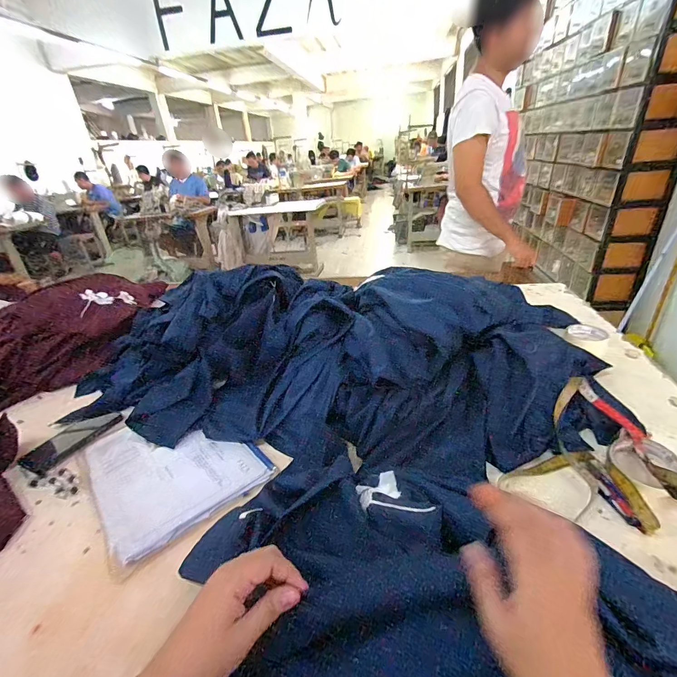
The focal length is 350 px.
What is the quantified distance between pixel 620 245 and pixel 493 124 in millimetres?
1175

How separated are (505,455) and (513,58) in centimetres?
132.1

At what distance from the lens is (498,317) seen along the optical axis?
0.710 m

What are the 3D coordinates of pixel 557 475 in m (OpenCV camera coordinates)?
(0.319, 0.200, 0.511)

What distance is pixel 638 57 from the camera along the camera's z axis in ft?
5.136

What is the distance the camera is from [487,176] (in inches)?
49.92

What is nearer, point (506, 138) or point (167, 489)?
point (167, 489)

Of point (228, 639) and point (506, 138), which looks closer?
point (228, 639)

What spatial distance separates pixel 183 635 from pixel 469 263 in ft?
4.764

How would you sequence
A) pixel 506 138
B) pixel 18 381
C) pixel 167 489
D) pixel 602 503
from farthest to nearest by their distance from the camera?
pixel 506 138
pixel 18 381
pixel 167 489
pixel 602 503

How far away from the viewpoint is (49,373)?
2.812ft

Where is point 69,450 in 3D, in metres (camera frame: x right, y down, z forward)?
(-0.497, 0.207, 0.648)

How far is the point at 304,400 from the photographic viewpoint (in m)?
0.642

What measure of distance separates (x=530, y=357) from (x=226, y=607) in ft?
1.930

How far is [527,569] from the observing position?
0.836 ft

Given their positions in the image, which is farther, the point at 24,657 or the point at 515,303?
the point at 515,303

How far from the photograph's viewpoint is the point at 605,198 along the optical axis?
1832 millimetres

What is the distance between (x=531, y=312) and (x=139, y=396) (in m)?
0.858

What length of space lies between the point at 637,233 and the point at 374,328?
190.2cm

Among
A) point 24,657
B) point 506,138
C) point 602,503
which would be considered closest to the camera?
point 24,657

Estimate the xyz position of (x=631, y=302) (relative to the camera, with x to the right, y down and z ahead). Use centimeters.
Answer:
(153.7, -18.9, 184.1)

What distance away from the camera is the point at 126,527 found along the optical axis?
0.482 metres

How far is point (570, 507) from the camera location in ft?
1.556
